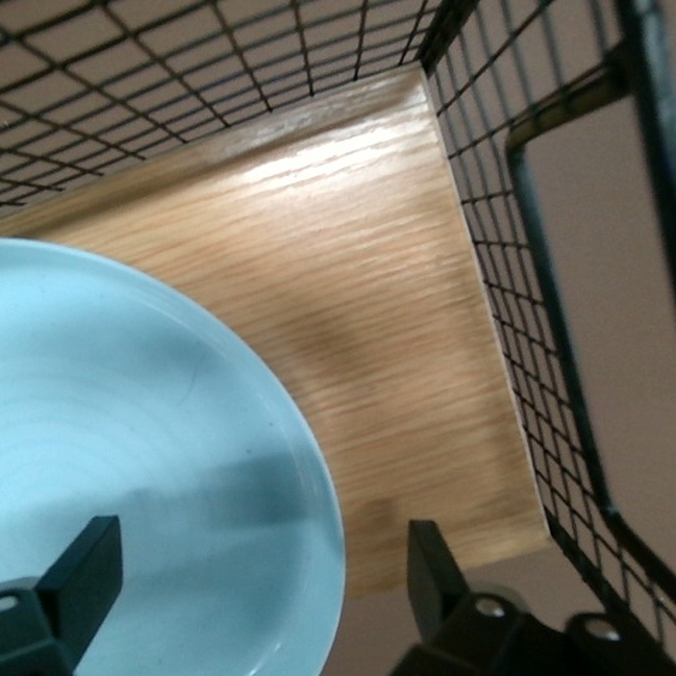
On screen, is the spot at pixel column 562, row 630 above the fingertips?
no

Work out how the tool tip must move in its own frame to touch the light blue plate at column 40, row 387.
2.8 in to the left, 1.7 in up and 0.4 in forward

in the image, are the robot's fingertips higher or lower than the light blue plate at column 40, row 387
lower

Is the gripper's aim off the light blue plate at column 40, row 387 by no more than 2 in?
no

